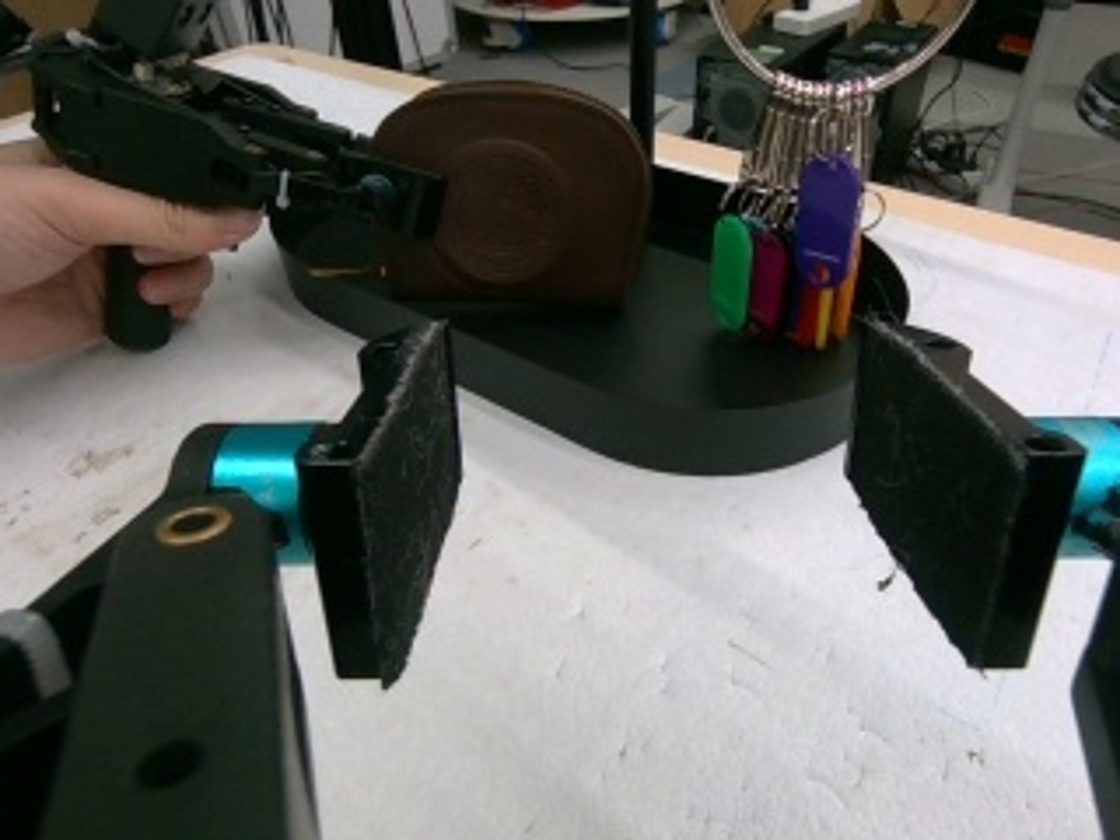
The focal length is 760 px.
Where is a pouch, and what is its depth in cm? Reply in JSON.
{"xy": [530, 194], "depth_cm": 29.3}
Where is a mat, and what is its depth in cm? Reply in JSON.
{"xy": [642, 701], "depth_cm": 19.9}
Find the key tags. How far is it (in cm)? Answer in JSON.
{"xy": [789, 264], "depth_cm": 27.2}
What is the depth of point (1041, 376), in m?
0.293
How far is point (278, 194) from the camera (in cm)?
26.3
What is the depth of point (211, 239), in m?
0.274
